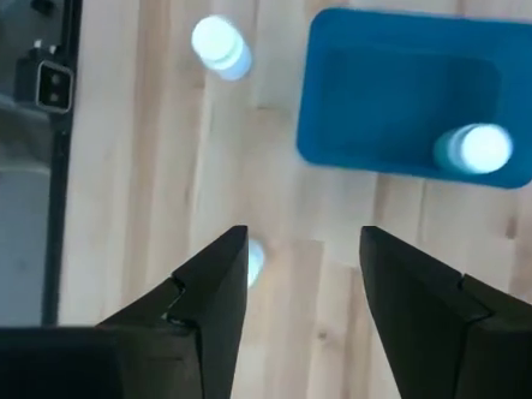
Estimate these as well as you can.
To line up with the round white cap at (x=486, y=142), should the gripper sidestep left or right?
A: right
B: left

A

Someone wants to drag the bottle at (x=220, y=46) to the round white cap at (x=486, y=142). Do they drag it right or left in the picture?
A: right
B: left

A

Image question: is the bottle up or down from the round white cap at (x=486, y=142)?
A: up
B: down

A

